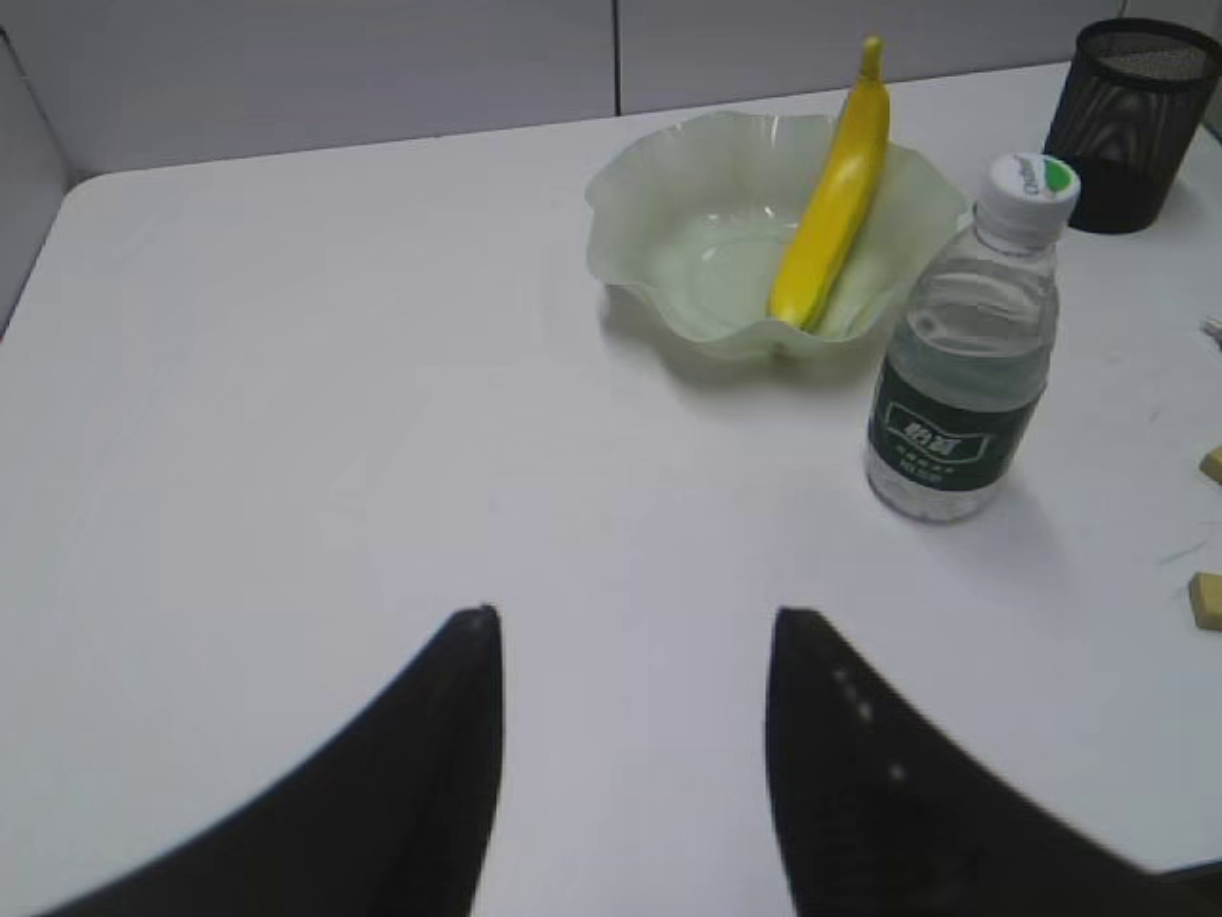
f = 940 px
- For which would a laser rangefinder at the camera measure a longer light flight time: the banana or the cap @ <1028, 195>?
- the banana
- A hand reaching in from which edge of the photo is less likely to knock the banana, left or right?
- left
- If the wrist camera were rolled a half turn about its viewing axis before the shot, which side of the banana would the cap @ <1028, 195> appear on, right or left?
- left
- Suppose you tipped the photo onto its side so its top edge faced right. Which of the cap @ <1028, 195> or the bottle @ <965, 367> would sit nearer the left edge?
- the bottle
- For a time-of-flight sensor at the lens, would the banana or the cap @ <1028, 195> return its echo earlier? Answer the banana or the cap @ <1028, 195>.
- the cap
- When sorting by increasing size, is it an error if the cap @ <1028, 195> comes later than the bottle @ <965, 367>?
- yes
